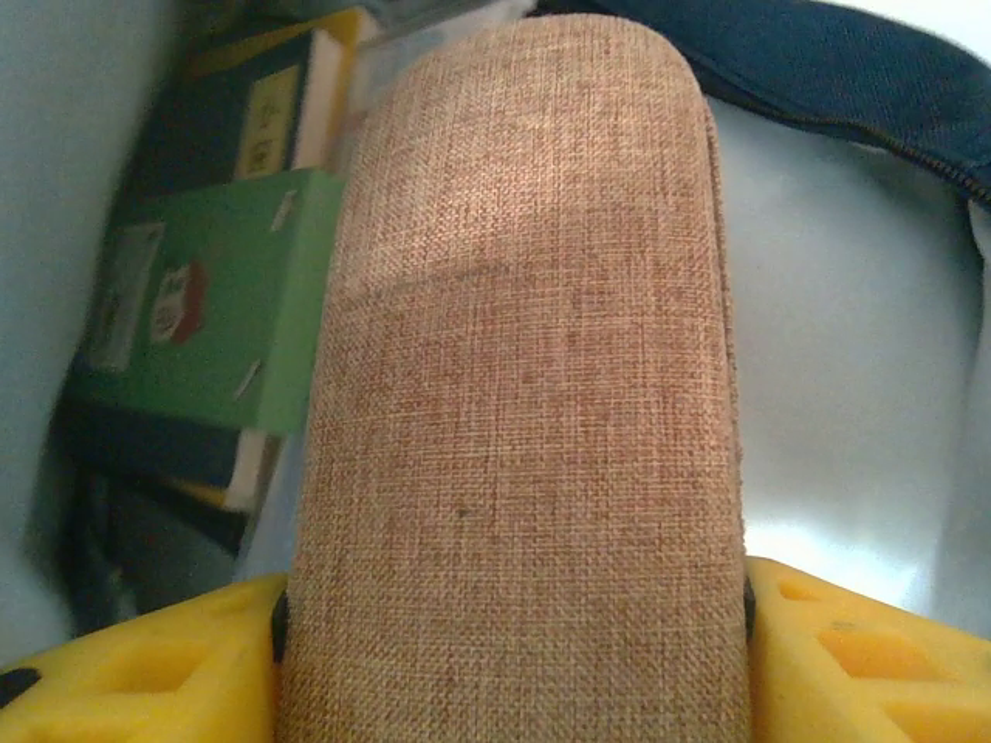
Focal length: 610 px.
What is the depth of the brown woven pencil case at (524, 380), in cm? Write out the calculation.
True span ≈ 5.7 cm
Edge pixels: (315, 380), (734, 380)
Span in the image = 734 - 315 = 419 px
Depth = focal length × true span / span in the image = 610 × 5.7 / 419 = 8.3 cm
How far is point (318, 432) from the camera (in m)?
0.083
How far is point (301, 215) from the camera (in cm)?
20.6
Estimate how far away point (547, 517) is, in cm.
7.1
